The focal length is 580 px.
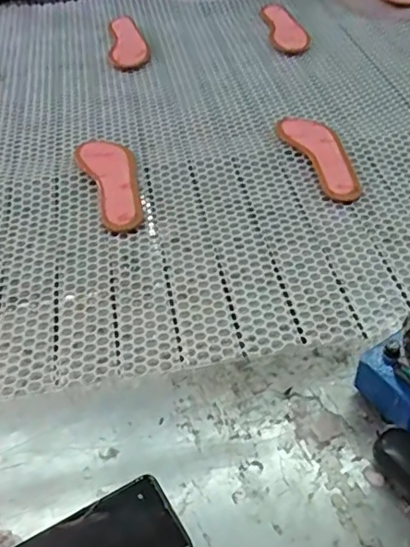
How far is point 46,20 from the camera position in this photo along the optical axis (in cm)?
129.3

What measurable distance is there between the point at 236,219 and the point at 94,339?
0.852 feet

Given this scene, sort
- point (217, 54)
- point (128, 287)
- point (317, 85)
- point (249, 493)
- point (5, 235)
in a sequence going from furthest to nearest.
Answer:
point (217, 54) > point (317, 85) > point (5, 235) > point (128, 287) > point (249, 493)

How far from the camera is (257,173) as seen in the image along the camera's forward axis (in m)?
0.840

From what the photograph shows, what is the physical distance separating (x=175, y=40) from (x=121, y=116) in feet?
0.961

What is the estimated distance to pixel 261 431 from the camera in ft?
1.675

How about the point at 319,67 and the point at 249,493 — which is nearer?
the point at 249,493

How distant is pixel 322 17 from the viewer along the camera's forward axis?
120.9 cm

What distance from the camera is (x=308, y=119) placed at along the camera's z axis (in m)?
0.924

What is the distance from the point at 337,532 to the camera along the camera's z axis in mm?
440

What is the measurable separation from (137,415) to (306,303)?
236mm

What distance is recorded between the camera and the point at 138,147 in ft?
2.973

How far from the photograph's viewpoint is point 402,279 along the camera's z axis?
0.665 m

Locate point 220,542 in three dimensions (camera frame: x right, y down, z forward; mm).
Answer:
(12, 209, 441)

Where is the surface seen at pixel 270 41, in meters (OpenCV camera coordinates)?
(0.127, -0.450, 1.142)

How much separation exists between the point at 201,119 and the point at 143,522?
27.54 inches

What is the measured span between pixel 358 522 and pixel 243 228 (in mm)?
410

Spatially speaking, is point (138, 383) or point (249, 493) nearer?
point (249, 493)

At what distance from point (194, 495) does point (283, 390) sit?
0.418 feet

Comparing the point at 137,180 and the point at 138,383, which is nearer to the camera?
the point at 138,383

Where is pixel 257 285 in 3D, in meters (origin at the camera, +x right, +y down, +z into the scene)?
(0.061, 0.014, 0.676)

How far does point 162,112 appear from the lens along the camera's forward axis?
1007 mm

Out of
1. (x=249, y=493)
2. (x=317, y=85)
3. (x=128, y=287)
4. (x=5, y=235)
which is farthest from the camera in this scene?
(x=317, y=85)
